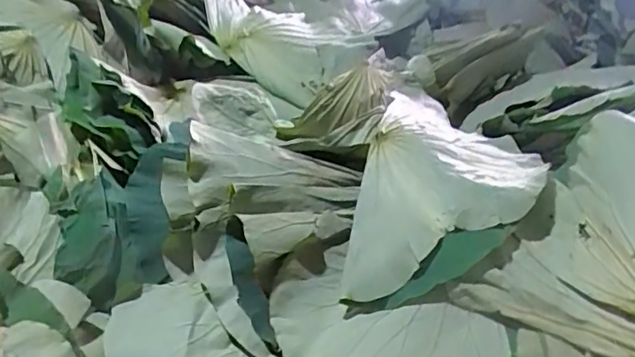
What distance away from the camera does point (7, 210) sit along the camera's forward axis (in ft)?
2.376

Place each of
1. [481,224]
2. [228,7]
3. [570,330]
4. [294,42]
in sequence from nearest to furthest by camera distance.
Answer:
1. [570,330]
2. [481,224]
3. [294,42]
4. [228,7]

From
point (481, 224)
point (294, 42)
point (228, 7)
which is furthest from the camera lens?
point (228, 7)

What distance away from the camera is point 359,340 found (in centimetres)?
64.9

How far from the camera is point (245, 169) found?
76.7cm

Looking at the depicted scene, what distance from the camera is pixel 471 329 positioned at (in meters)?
0.626

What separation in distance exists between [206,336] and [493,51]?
90.7 centimetres

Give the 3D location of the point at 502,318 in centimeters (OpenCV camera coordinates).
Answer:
(21.8, 16.5, 63.9)

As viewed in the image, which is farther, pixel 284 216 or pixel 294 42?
pixel 294 42

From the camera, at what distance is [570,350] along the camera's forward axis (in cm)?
61.6

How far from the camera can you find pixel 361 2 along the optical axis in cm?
155.9

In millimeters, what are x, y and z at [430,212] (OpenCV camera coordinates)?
(145, 44, 698)

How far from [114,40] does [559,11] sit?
1314 mm

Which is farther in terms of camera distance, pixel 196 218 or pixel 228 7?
pixel 228 7

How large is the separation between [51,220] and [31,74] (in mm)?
287

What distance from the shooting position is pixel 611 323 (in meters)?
0.608

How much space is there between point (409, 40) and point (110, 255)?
116.4 cm

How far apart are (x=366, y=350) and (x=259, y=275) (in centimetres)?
16.7

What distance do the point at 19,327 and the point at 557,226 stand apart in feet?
2.183

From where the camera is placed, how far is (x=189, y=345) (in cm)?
67.1

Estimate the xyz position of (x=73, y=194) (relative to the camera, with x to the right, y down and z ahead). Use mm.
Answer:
(-323, 21, 721)

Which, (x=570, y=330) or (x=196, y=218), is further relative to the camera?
(x=196, y=218)

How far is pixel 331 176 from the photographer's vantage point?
32.08 inches
